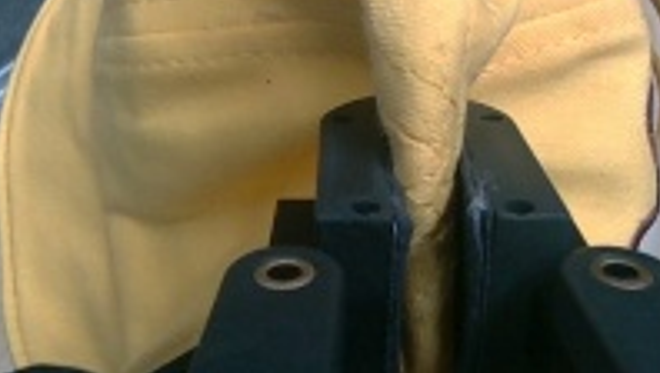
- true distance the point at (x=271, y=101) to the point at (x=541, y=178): 0.058 metres
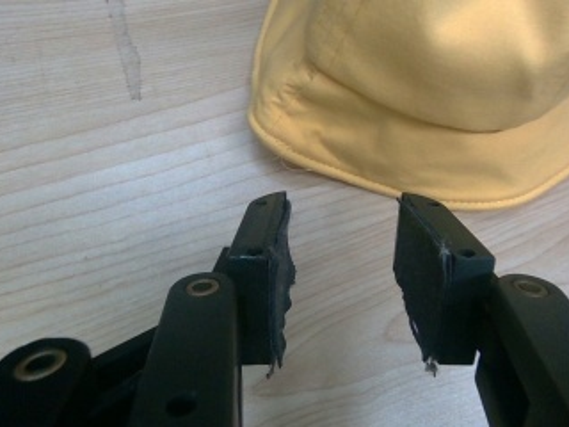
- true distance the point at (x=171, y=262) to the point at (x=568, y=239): 0.176 metres
